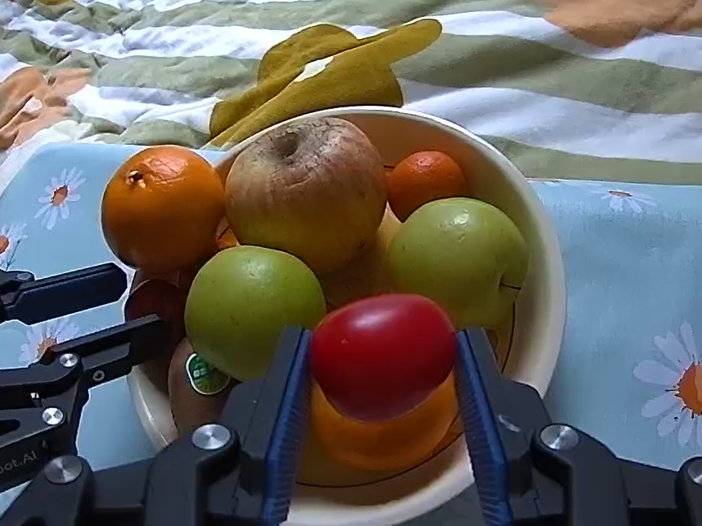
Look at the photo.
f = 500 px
Q: Using the bowl at pixel (x=335, y=501) as the baseline, is the small red tomato at pixel (x=380, y=354) farther from the camera or closer to it?
A: Closer.
Q: Is the width of the small red tomato at pixel (x=380, y=354) larger than 2 cm?
A: Yes.
Q: Looking at the frame, which way is the bowl at pixel (x=335, y=501) from the small red tomato at pixel (x=380, y=354), up or down?
A: Down.
